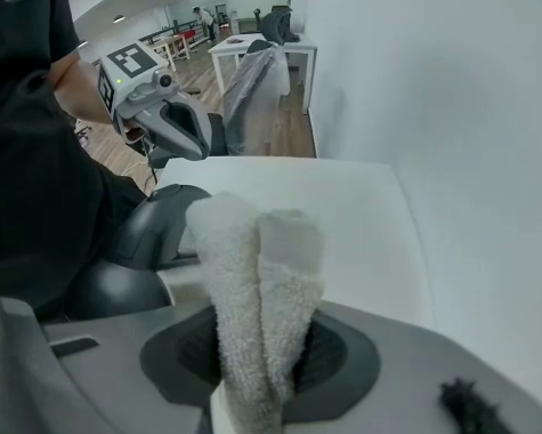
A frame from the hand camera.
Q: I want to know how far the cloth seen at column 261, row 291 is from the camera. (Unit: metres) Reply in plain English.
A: From the viewpoint of this photo, the cloth seen at column 261, row 291 is 0.073 m away.
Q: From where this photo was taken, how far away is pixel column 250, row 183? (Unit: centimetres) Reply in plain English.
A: Seen from the camera, pixel column 250, row 183 lies at a depth of 36.4 cm.
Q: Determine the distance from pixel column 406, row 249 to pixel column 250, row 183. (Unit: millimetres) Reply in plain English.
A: The real-world distance between pixel column 406, row 249 and pixel column 250, row 183 is approximately 351 mm.
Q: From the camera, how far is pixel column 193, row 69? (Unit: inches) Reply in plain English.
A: The z-distance from the camera to pixel column 193, row 69 is 100.7 in.
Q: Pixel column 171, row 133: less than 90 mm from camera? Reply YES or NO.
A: NO.
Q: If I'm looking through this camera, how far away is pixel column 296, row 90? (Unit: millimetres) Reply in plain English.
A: Pixel column 296, row 90 has a depth from the camera of 2021 mm.
